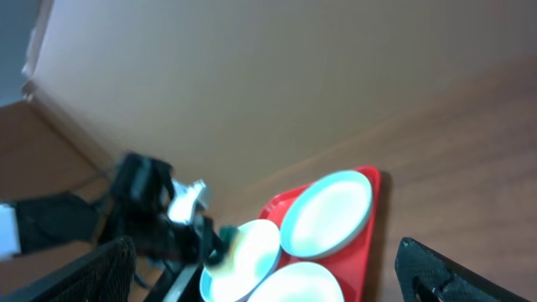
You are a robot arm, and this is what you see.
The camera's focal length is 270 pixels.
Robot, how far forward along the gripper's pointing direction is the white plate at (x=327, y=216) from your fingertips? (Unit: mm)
308
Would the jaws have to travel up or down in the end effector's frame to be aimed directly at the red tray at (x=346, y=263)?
down
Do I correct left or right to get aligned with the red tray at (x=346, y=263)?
right
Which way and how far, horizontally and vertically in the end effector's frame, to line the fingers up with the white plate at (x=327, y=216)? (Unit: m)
0.104 right, 0.229 down
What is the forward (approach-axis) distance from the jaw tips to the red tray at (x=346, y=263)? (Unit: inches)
7.8
